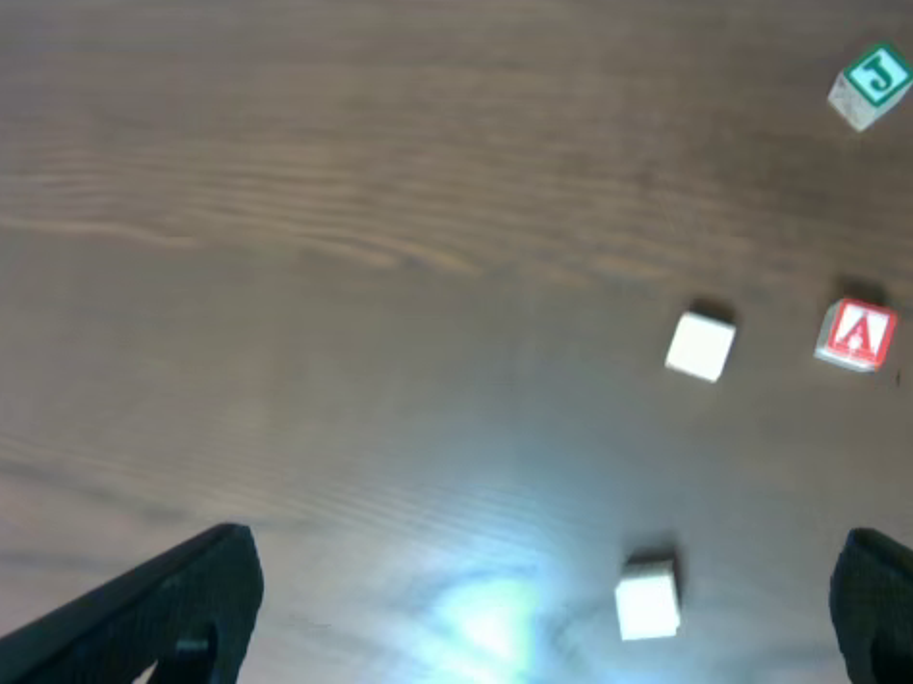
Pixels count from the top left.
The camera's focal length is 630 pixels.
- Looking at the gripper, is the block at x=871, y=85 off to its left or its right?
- Right
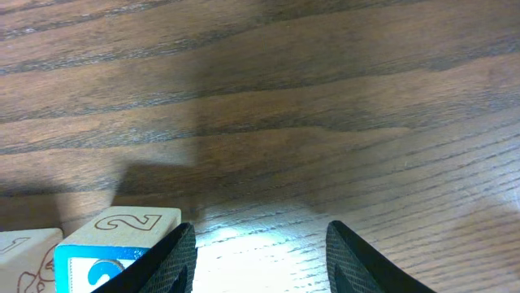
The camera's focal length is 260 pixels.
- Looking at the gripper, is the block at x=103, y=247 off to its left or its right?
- Left
